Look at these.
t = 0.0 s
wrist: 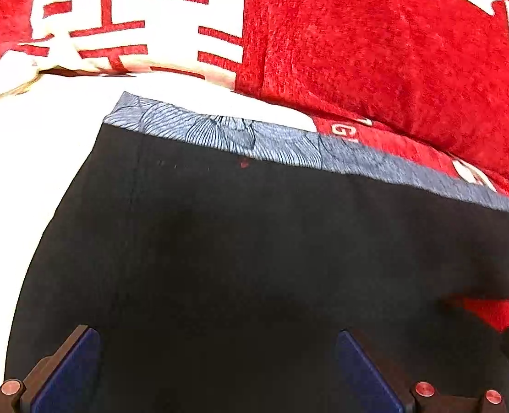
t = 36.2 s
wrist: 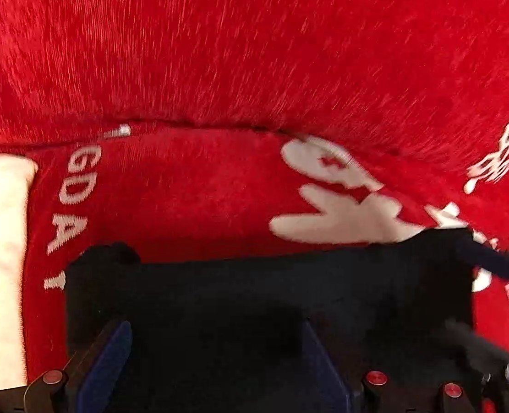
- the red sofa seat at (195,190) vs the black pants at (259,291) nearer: The black pants.
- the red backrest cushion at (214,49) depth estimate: 17.2 cm.
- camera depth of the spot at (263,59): 18.5 cm.
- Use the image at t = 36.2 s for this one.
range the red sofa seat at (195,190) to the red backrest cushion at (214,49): 11.0 cm.
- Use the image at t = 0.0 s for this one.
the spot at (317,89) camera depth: 29.0 cm.
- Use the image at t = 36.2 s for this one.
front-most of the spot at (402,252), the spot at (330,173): The spot at (402,252).
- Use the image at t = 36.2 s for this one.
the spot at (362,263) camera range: 14.8 cm.
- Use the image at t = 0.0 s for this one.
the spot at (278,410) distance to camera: 11.6 cm.
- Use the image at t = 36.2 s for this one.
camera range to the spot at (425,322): 13.7 cm.
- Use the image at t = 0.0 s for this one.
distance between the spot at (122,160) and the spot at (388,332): 22.4 cm.
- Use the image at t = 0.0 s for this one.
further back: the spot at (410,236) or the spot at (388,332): The spot at (410,236).
